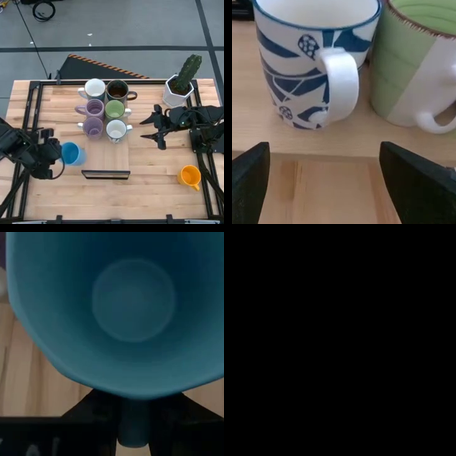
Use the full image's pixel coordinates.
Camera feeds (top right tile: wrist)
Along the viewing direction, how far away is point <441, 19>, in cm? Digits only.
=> 20.5
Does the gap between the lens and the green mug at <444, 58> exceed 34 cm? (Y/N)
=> N
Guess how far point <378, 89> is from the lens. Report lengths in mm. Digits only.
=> 215
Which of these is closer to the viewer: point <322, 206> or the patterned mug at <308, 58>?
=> patterned mug at <308, 58>
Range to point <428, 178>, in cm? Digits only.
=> 7.7
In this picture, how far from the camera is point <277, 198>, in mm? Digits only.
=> 308
